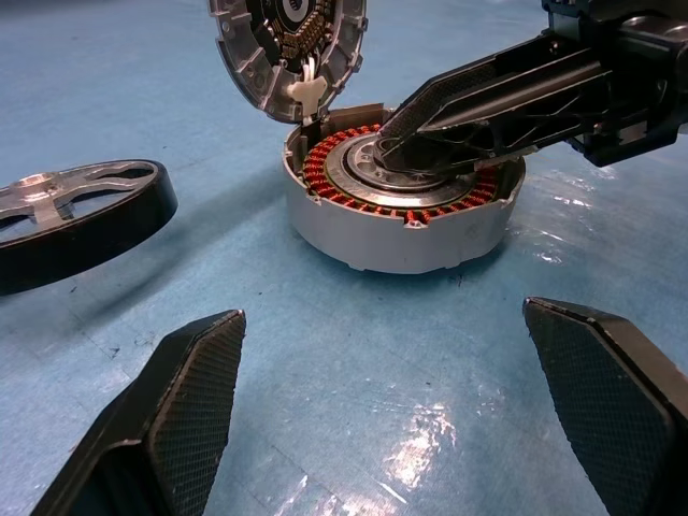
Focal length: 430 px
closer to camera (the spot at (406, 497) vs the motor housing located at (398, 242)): the spot at (406, 497)
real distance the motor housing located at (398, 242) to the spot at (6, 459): 116 millimeters
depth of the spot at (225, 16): 126 millimeters
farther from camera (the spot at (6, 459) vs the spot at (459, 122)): the spot at (459, 122)
